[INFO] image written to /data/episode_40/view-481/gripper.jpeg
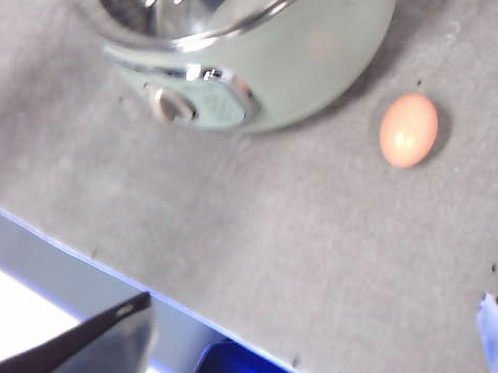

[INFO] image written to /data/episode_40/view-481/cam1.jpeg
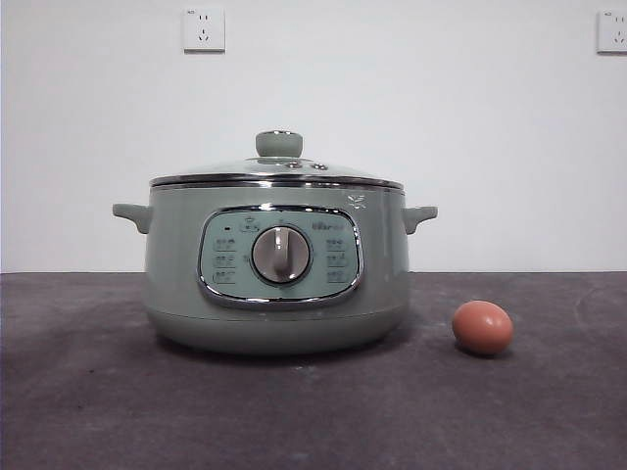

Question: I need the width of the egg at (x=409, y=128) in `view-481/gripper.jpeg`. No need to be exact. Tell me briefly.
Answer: Maybe 4 cm.

